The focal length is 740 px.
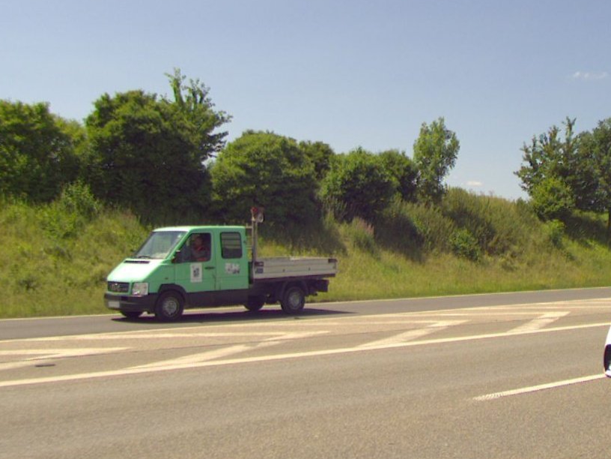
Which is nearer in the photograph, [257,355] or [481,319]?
[257,355]

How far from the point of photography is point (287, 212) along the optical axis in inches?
1328

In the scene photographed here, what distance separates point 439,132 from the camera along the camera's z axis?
1609 inches

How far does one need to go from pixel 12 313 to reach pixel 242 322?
6.10 meters

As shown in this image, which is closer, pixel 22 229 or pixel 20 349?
pixel 20 349

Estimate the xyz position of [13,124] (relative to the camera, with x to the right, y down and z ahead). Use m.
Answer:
(-10.29, -3.58, 27.26)

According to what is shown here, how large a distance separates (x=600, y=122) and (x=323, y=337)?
4425 centimetres

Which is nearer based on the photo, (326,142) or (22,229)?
(22,229)

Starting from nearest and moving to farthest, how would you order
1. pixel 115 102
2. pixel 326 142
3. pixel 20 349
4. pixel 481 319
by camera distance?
pixel 20 349
pixel 481 319
pixel 115 102
pixel 326 142

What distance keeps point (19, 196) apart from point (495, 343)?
63.6 feet

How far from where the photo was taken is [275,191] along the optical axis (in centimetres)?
3283

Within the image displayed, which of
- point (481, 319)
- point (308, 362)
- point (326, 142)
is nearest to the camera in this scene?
point (308, 362)

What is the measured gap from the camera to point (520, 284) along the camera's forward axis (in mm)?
32413

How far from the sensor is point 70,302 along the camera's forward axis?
20.0 meters

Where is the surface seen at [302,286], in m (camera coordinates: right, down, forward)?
(-0.04, 1.40, 18.95)

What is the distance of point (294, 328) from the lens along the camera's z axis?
14.6 m

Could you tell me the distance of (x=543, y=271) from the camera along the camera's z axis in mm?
39369

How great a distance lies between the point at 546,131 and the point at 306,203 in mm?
25745

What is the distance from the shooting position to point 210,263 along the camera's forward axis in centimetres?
1714

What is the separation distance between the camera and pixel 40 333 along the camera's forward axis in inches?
537

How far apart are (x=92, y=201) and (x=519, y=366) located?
2075cm

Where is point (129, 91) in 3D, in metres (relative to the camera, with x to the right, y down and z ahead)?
(-6.84, -5.20, 29.92)

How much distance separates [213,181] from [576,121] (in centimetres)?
3099
